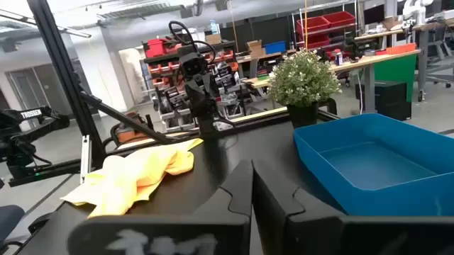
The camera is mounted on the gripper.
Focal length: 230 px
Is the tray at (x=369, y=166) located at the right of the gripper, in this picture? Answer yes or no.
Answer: yes
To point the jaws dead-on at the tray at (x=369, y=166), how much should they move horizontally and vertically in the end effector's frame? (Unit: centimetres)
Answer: 24.8 cm to the right, 15.8 cm down
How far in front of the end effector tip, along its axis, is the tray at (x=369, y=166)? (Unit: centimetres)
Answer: 27.4 cm
